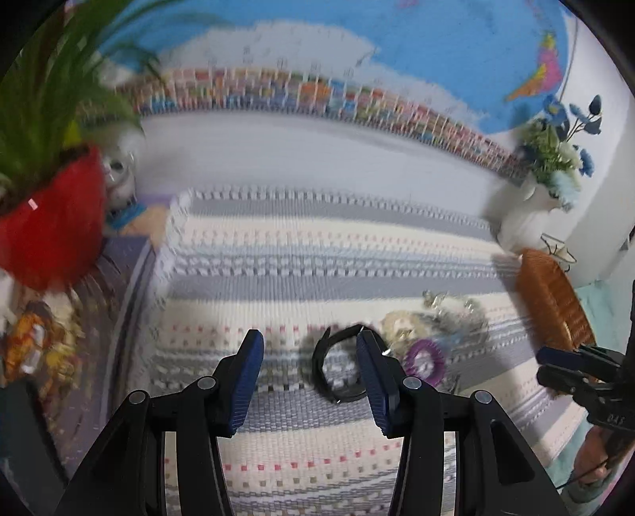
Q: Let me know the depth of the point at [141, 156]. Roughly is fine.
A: approximately 266 mm
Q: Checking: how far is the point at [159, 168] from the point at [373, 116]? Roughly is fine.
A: approximately 315 mm
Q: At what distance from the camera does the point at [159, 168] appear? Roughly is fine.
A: approximately 289 mm
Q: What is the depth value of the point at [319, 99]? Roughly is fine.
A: approximately 255 mm
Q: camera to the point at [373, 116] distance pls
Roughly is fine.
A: approximately 277 mm
